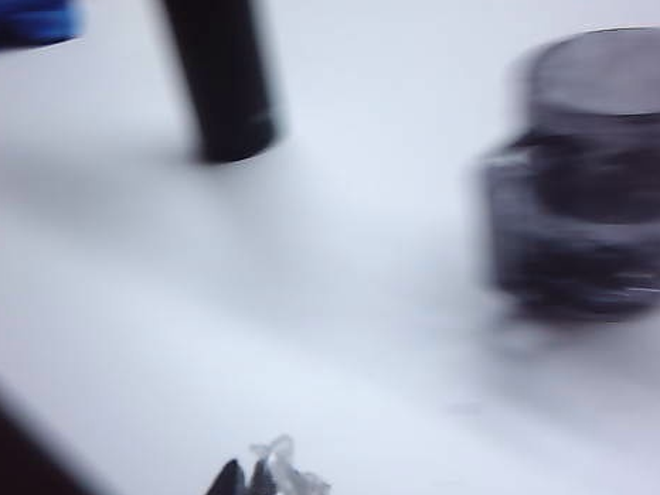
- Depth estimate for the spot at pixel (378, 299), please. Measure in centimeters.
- Close to 30.4 centimeters.
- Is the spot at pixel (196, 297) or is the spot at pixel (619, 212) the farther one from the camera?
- The spot at pixel (196, 297), it's more distant.
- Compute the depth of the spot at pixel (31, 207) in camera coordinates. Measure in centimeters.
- Around 42.7 centimeters.
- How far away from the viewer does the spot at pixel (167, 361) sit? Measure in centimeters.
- That's 29.4 centimeters.
